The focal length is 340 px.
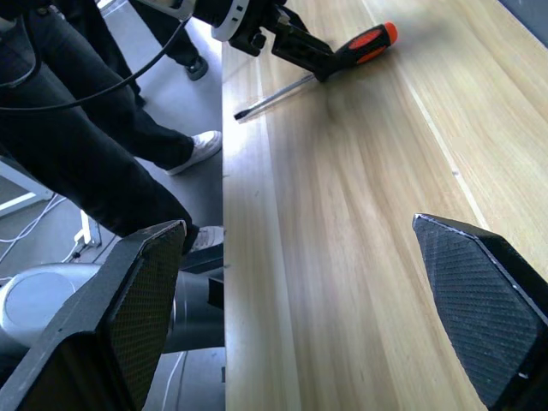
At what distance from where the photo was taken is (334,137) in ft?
0.988

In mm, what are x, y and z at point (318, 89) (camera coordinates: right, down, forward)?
(49, -117, 343)

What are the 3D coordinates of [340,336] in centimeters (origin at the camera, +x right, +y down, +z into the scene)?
(4.5, 8.5, 21.5)

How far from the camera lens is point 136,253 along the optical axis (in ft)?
0.244

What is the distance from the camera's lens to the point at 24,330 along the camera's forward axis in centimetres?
29.6

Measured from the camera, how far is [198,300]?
391 mm

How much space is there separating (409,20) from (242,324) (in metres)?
0.327

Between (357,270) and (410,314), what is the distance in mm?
44

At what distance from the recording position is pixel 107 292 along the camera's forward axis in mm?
64

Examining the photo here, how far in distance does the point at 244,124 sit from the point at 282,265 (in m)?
0.176

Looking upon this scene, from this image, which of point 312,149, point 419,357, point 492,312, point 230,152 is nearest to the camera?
point 492,312

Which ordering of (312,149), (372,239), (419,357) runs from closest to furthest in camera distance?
(419,357) → (372,239) → (312,149)

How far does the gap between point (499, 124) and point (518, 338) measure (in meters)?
0.231

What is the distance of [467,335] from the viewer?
76mm

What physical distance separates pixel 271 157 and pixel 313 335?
0.554 ft

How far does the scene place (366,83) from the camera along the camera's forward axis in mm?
318

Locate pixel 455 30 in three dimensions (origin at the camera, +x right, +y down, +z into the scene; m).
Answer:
(0.167, -0.158, 0.303)

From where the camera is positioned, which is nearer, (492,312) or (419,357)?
(492,312)

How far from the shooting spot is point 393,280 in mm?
218

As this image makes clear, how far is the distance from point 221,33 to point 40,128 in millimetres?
468

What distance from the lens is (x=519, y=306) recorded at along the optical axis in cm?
6.0

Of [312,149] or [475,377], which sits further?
[312,149]

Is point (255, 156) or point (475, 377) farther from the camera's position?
point (255, 156)
